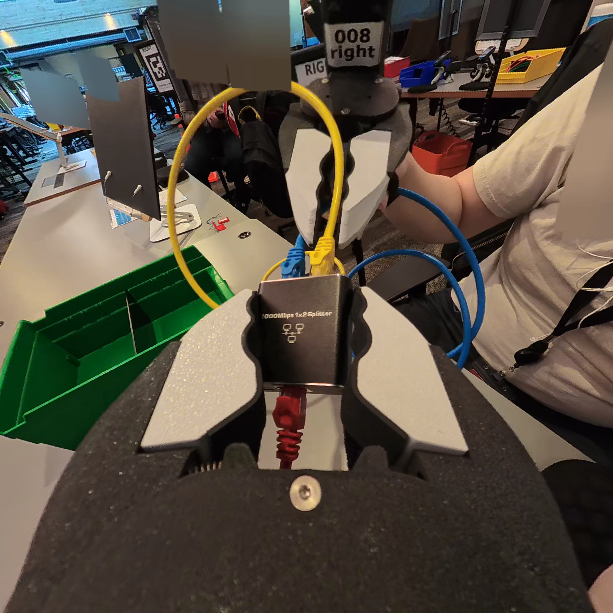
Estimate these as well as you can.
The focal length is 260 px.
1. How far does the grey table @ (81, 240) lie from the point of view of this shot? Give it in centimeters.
95.1 cm
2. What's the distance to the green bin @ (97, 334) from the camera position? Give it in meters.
0.465 m
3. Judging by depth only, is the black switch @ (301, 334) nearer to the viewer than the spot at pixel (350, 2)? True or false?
true
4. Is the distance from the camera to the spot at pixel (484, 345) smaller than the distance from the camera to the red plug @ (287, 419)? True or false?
false
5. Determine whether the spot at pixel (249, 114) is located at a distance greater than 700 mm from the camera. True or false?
true
